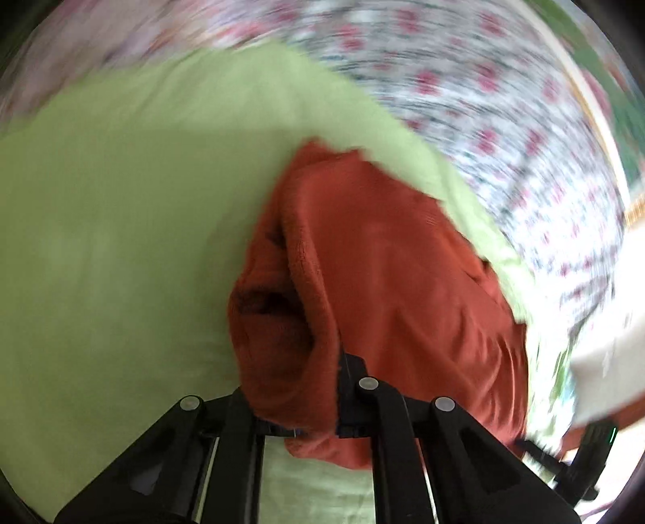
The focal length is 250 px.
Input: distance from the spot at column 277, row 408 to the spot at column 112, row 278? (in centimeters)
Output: about 13.2 cm
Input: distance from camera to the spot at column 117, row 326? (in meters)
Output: about 0.110 m
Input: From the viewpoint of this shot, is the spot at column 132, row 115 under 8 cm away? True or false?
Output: false
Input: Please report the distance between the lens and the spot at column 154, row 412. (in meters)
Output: about 0.101 m
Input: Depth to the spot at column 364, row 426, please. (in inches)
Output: about 2.7 in
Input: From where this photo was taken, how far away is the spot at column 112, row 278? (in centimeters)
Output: about 11.8 cm
